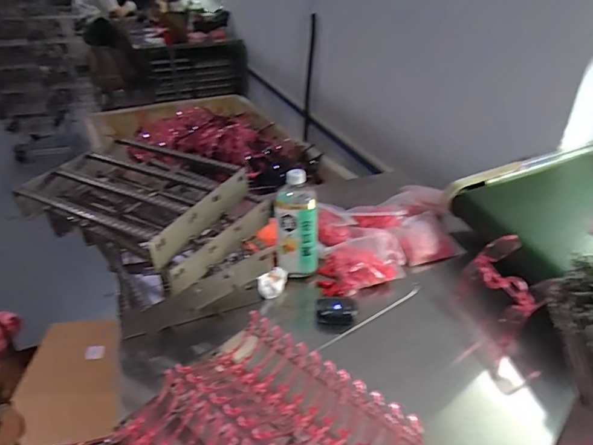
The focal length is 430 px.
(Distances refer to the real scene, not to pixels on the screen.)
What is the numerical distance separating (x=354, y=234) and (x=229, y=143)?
20.57 inches

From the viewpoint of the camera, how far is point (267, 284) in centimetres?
82.5

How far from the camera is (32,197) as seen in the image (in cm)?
70.9

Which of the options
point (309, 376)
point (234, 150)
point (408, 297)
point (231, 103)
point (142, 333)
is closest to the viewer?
point (309, 376)

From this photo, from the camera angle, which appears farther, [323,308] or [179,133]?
[179,133]

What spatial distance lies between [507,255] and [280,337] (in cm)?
46.5

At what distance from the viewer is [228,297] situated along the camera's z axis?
764 millimetres

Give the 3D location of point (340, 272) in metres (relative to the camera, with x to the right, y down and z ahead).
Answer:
(0.089, 0.102, 0.874)

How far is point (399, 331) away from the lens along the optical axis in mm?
783

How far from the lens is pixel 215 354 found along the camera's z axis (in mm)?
647

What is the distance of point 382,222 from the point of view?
3.238 ft

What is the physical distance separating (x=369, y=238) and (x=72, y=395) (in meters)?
0.671

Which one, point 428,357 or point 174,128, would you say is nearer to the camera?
point 428,357

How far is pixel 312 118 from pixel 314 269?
1.632 m

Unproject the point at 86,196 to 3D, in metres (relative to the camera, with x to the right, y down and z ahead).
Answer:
(-0.388, -0.047, 0.792)

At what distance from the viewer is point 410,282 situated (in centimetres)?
89.2

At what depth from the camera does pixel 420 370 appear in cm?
80.0

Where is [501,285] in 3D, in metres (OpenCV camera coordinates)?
(0.368, 0.113, 0.769)

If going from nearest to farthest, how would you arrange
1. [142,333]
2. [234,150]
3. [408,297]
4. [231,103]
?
[142,333] < [408,297] < [234,150] < [231,103]

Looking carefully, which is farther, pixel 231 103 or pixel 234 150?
pixel 231 103

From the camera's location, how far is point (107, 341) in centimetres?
100.9

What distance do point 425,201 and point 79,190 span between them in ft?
2.590

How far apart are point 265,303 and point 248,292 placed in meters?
0.056
